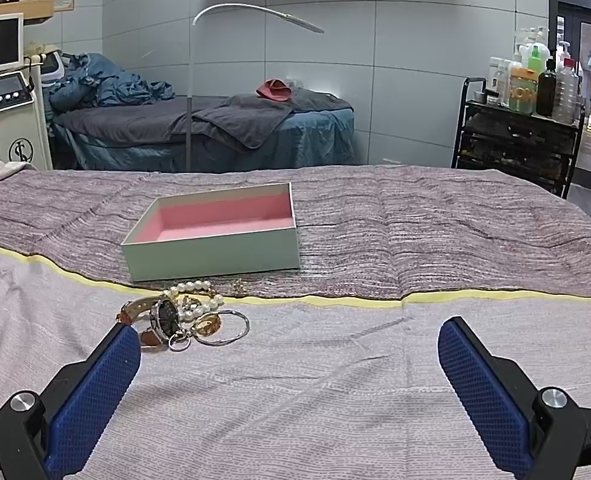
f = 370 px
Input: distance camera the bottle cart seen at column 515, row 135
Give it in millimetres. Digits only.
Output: 826
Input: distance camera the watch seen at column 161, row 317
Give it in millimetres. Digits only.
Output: 303
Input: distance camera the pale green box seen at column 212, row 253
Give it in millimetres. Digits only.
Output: 391
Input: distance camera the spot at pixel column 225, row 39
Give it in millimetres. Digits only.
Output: 1806
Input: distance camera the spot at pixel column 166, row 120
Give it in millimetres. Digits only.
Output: 1266
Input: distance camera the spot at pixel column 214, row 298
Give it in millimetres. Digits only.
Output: 367
